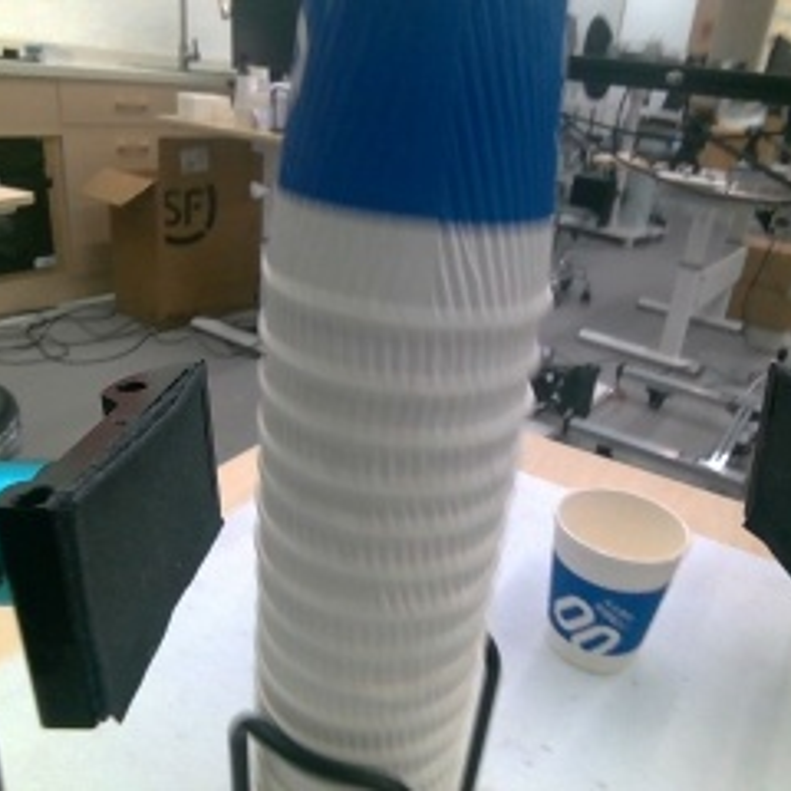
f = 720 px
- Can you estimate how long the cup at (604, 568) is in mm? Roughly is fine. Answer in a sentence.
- I'd guess 107 millimeters.
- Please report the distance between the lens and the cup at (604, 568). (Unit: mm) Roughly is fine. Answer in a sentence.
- It's 396 millimeters away.
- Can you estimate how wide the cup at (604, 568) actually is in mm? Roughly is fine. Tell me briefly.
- Close to 67 millimeters.
